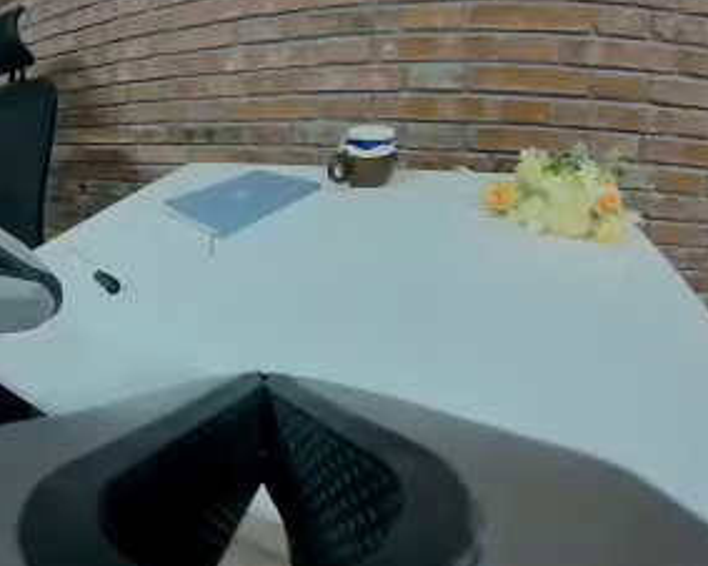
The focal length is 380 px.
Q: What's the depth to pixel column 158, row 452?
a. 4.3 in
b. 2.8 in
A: b
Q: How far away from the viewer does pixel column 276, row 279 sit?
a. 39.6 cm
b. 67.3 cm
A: a
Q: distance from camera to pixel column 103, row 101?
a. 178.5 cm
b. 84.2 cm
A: b
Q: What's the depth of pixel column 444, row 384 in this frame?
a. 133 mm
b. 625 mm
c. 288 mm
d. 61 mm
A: c
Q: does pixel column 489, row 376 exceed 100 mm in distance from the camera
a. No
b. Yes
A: b
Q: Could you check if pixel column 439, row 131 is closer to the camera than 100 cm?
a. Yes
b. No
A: a
